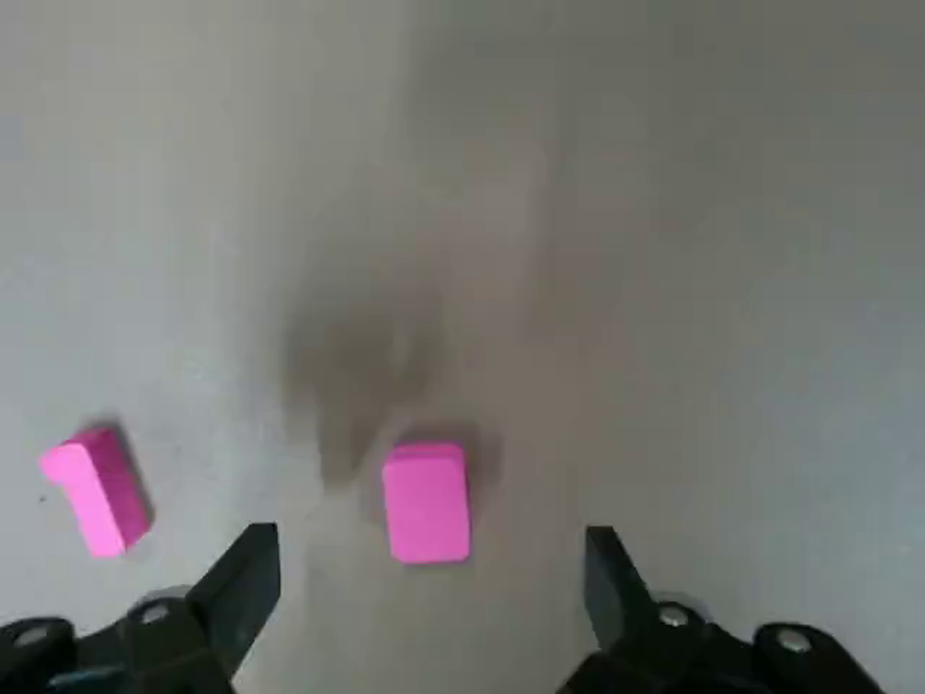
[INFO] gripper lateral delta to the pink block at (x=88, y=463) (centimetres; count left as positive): 10.2
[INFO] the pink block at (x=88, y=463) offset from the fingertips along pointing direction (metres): 0.007
